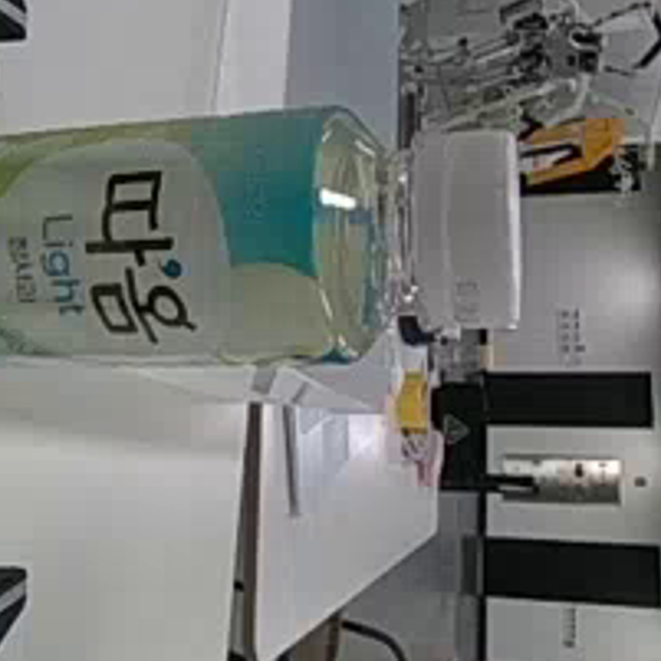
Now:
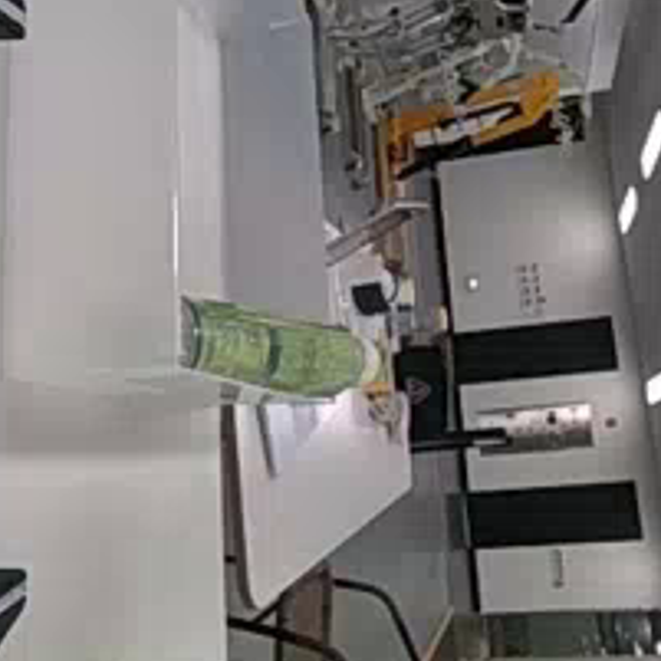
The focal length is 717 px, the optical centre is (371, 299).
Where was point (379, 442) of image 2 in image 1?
[409, 483]
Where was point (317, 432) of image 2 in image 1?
[347, 467]
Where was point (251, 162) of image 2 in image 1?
hidden
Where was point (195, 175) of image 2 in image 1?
hidden
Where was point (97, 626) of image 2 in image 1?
out of view
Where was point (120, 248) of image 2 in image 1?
hidden
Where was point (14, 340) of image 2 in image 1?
out of view
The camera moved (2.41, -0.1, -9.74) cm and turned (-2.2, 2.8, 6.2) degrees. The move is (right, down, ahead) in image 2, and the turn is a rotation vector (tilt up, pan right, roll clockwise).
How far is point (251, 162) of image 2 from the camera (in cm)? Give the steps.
Same point in image 1: hidden, so can't triangulate
Depth by eye: about 59.7 cm
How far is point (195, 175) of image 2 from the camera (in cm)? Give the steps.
Same point in image 1: hidden, so can't triangulate
Depth by eye: about 55.2 cm
